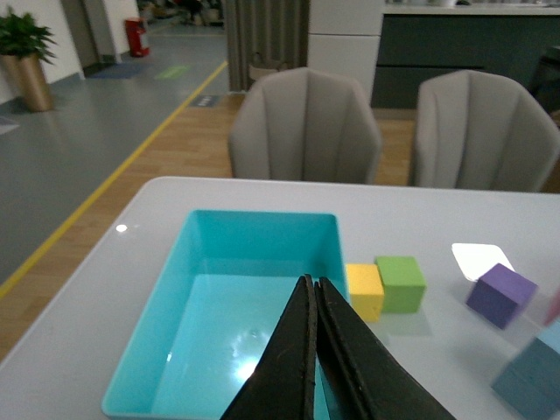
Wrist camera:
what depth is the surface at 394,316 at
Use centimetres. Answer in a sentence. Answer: Seen from the camera, the surface at 394,316 lies at a depth of 51.3 cm.
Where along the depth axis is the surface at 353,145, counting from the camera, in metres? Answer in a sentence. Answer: The distance between the lens and the surface at 353,145 is 0.919 m.
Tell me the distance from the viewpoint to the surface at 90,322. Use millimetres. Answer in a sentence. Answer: From where the picture was taken, the surface at 90,322 is about 507 mm away.
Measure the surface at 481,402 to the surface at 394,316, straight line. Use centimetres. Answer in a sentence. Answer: Between the surface at 481,402 and the surface at 394,316, the distance is 14.5 cm.
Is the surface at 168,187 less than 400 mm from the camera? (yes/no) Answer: No
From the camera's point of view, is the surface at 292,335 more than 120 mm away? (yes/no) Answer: No
